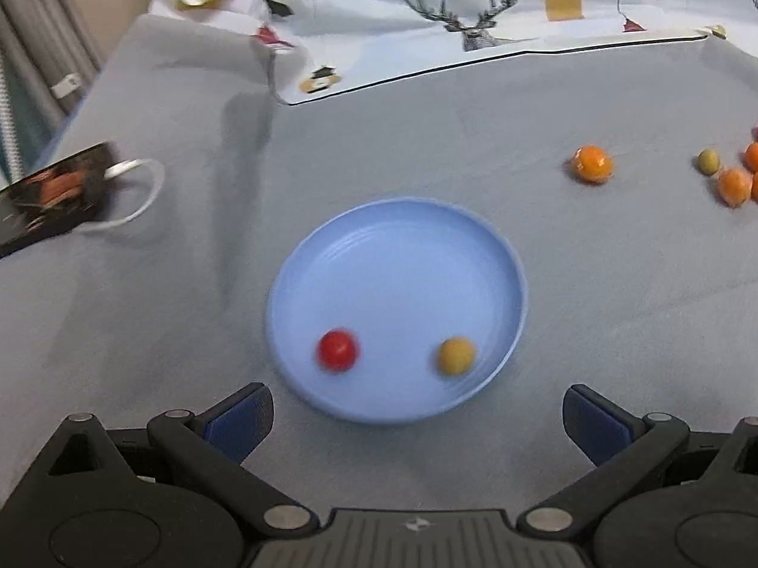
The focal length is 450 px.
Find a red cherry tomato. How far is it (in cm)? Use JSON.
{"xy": [338, 346], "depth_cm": 31.9}
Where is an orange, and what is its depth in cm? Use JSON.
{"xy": [734, 183], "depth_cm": 36.9}
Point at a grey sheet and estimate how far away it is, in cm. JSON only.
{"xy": [658, 292], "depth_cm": 34.4}
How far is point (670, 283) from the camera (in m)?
0.346
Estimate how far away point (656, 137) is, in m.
0.447
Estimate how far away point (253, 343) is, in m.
0.338
